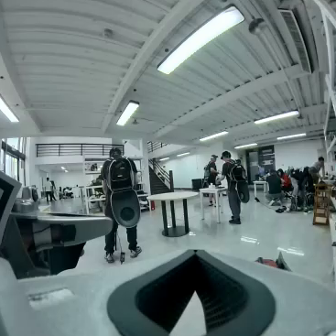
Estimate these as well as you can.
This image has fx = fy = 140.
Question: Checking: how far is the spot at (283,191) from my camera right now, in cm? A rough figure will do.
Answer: The spot at (283,191) sits about 346 cm away.

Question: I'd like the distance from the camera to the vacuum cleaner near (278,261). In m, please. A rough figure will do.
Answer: Estimated at 0.67 m.

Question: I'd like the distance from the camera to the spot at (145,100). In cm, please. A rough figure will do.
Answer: Somewhere near 311 cm.

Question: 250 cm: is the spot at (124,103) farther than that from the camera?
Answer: Yes.

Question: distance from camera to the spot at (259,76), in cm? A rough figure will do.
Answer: Approximately 205 cm.

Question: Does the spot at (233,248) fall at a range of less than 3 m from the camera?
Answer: Yes.

